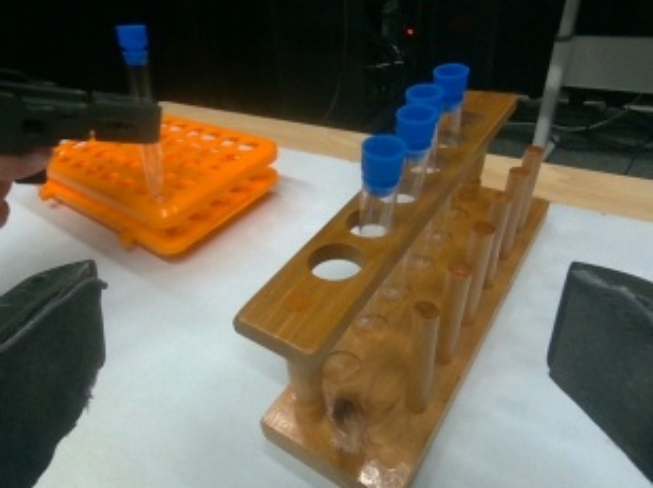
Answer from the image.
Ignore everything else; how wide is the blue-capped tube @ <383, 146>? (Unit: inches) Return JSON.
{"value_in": 0.5}
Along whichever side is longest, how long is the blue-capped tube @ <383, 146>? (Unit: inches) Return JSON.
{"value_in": 1.6}
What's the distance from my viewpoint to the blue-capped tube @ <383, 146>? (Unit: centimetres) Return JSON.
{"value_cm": 17.4}
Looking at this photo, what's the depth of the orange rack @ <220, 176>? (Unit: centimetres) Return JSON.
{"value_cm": 33.4}
